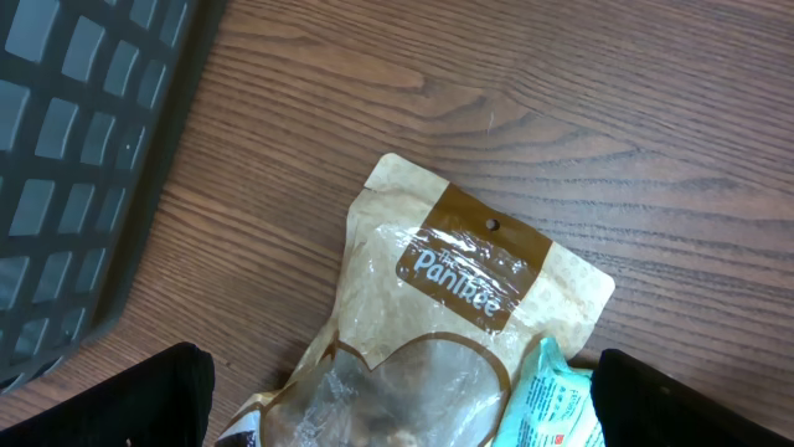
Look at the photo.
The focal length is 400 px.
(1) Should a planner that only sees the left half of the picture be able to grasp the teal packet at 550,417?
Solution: no
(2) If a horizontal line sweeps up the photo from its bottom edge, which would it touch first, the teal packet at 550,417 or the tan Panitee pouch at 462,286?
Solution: the teal packet
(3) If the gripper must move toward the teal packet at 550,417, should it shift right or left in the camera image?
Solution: right
